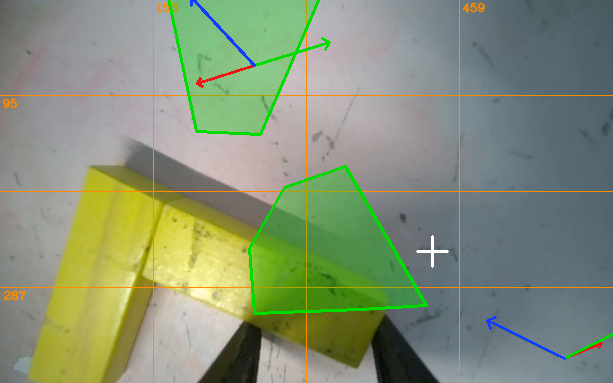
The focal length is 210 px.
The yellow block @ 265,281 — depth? 8.3 cm
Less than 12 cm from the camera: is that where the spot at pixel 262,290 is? yes
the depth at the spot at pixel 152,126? 9.1 cm
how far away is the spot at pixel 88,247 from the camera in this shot 8.2 cm
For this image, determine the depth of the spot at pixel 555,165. 8.9 cm
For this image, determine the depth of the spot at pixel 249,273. 8.2 cm
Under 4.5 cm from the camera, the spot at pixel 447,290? no
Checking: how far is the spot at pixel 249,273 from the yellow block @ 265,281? 0.7 cm
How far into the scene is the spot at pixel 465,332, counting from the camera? 9.8 cm
